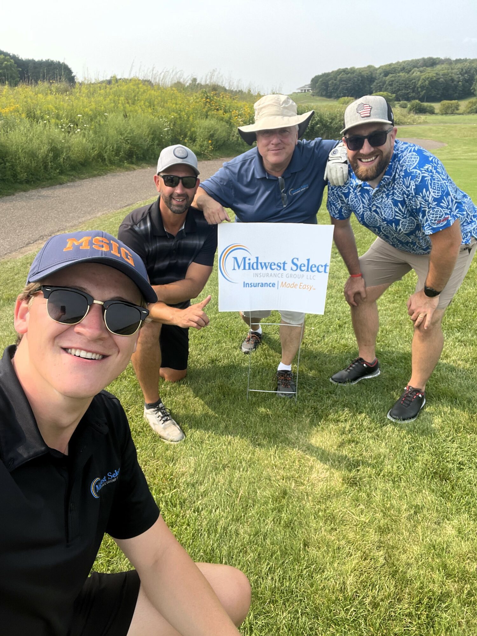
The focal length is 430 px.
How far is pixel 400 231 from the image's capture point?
130 inches

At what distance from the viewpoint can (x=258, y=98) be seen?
83.1ft

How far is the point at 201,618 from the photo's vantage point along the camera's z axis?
153 cm

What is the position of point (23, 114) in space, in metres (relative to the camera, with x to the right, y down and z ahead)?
(-6.85, -6.50, 13.84)

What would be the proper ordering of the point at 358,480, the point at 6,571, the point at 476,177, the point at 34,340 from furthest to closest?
the point at 476,177
the point at 358,480
the point at 34,340
the point at 6,571

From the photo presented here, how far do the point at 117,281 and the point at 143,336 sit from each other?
78.7 inches

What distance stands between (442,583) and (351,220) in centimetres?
882

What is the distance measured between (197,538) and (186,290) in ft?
6.12

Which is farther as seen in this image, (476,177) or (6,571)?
(476,177)

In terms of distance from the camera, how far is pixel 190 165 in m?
3.43

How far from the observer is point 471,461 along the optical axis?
3.08m

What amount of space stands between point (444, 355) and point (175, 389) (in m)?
2.76

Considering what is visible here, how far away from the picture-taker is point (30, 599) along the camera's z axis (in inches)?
47.9

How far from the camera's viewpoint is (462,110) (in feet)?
190

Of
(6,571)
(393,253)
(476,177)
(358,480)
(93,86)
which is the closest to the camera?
(6,571)

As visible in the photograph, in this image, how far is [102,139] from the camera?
14266 millimetres

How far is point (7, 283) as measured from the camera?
20.9 ft

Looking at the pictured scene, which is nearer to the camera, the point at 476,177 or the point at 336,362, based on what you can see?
the point at 336,362

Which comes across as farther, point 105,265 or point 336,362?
point 336,362

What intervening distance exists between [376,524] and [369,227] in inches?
87.1

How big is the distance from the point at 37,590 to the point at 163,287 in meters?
2.52

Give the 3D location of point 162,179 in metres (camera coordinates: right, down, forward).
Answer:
(-0.61, -1.10, 3.45)

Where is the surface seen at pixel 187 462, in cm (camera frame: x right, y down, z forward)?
(-37, 105, 316)
